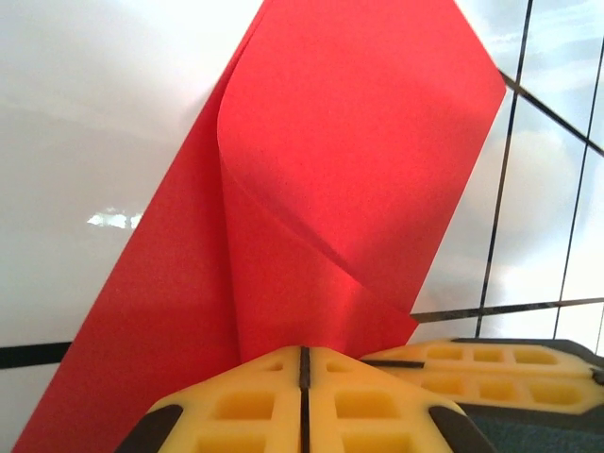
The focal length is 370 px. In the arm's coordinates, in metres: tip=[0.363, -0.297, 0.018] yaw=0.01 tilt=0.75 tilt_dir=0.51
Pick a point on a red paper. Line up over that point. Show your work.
Red paper: at (359, 142)
Going straight down, the gripper lands at: (285, 352)
Offset right in the picture ≈ 0.026 m
Offset up in the picture ≈ 0.057 m
Picture right, in the arm's axes = (cos(yaw), sin(yaw)) = (cos(0.01), sin(0.01)) = (1.000, 0.010)
Picture up, in the arm's axes = (-sin(yaw), cos(yaw)) = (-0.010, 1.000)
Move = offset right * picture right + offset up * picture up = 0.026 * (1.000, 0.010) + 0.057 * (-0.010, 1.000) = (0.025, 0.057) m
New position = tip + move = (0.363, -0.297) + (0.025, 0.057) = (0.388, -0.240) m
Length of the move = sqrt(0.025^2 + 0.057^2) = 0.062 m
Lined up before the move (within 0.02 m)? 0.062 >= 0.02, so no
